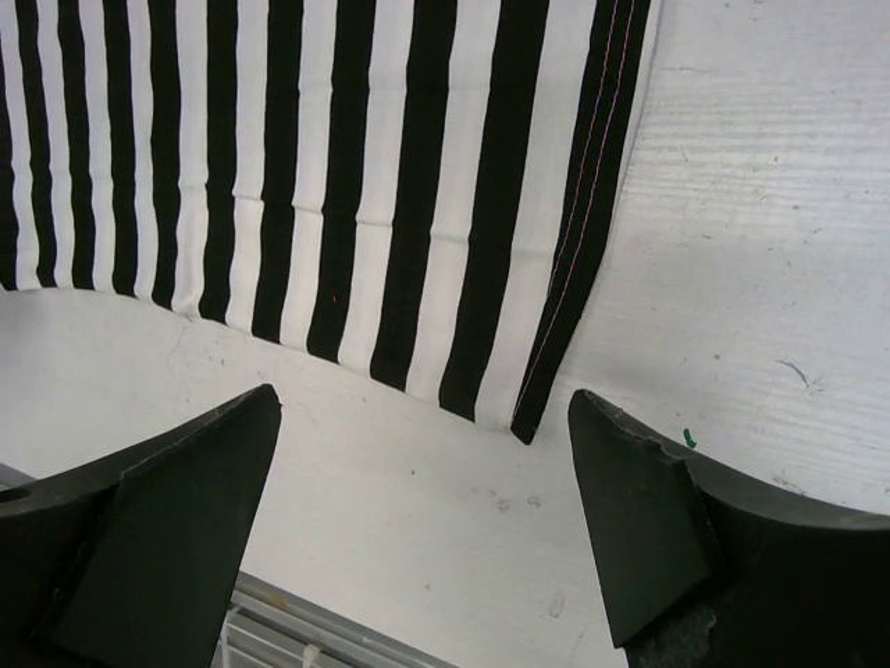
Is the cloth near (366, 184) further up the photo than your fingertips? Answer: yes
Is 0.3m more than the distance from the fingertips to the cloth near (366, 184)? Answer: yes
